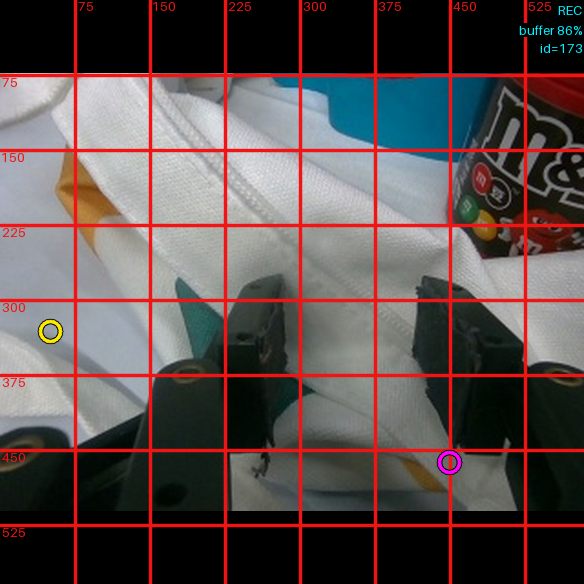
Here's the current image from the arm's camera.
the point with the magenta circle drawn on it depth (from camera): 0.083 metres
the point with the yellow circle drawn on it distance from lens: 0.132 metres
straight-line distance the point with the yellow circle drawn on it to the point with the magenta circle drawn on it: 0.125 metres
